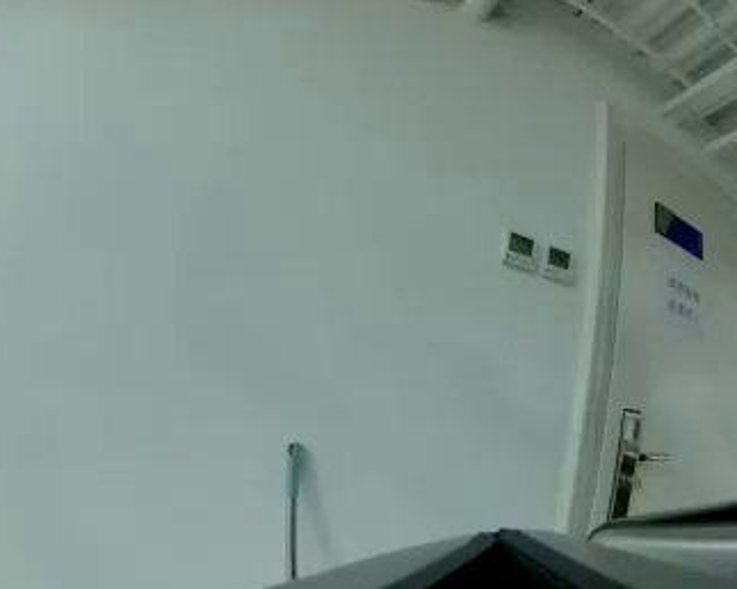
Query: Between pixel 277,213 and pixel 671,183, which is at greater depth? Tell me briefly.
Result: Pixel 671,183 lies farther out.
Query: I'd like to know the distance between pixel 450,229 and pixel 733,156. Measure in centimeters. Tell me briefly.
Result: About 179.9 cm.
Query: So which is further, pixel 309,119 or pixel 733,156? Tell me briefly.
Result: Pixel 733,156 is further away.
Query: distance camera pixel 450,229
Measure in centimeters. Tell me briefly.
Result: Approximately 80.4 cm.
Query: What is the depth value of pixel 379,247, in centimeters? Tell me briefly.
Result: Estimated at 77.5 cm.
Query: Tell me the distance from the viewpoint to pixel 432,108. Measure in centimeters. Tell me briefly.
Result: Roughly 87.3 cm from the viewpoint.
